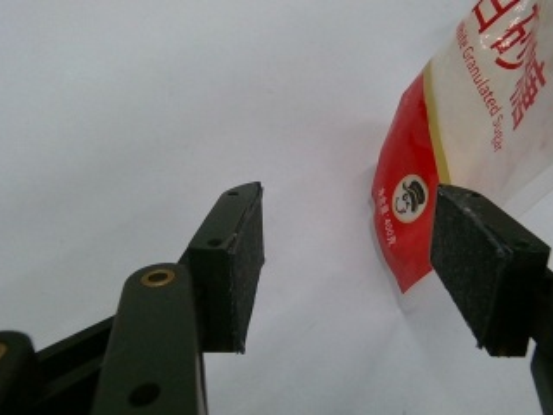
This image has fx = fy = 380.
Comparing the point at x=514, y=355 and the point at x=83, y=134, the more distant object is the point at x=83, y=134.
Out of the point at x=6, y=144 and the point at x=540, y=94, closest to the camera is the point at x=540, y=94.
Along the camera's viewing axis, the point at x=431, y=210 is 0.155 meters out.
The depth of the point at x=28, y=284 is 0.166 meters.
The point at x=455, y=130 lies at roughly 0.148 meters from the camera.
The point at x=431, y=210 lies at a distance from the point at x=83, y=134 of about 0.180 meters.
